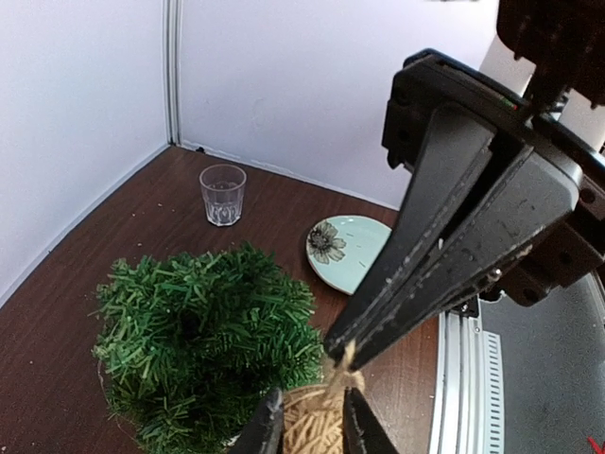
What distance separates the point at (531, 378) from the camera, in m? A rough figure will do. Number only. 0.43
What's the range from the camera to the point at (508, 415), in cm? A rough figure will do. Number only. 38
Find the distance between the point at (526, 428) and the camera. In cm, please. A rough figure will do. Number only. 36
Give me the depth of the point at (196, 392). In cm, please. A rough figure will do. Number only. 18
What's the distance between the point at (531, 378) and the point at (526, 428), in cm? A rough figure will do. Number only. 10
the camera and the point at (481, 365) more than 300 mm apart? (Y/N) Y
